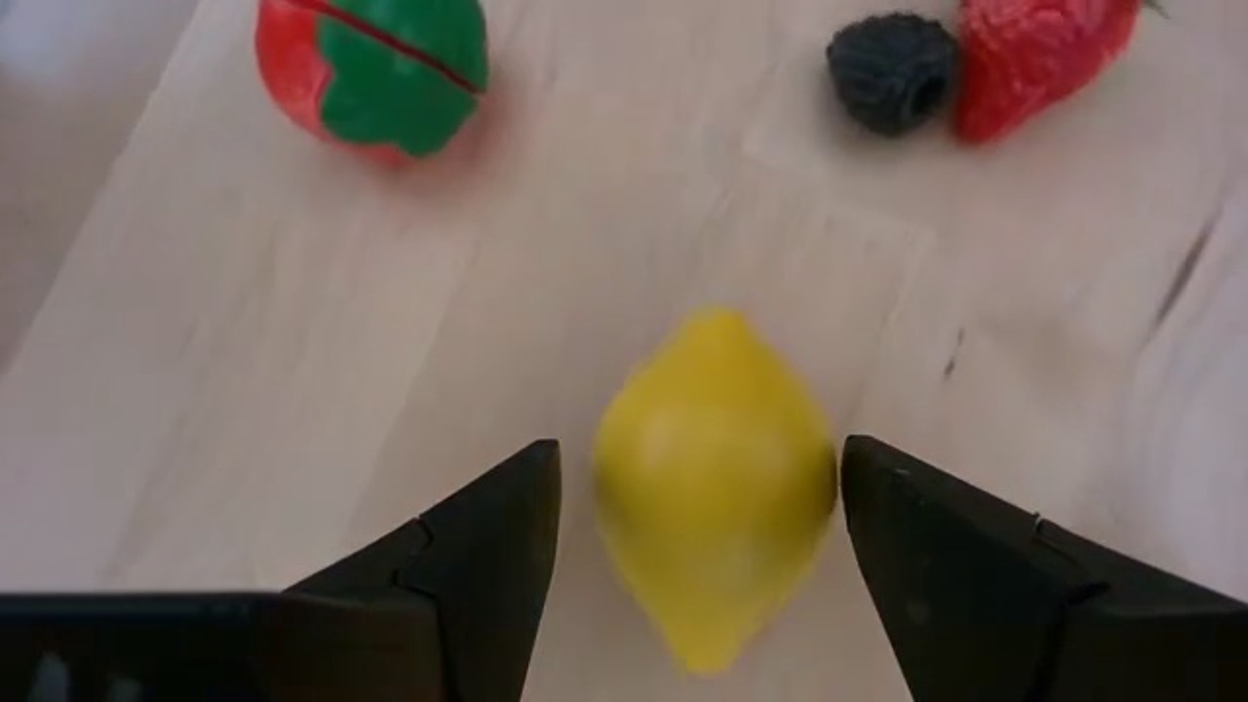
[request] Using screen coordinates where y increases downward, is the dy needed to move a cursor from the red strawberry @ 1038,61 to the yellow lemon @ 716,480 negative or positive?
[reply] positive
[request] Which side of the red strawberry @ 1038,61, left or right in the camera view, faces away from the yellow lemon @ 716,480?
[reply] right
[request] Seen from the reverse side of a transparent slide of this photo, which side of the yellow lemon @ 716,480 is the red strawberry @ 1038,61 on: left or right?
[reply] left
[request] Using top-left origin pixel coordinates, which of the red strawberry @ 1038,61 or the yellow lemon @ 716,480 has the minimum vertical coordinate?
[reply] the red strawberry
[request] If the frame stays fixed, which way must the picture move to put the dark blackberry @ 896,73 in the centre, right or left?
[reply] left
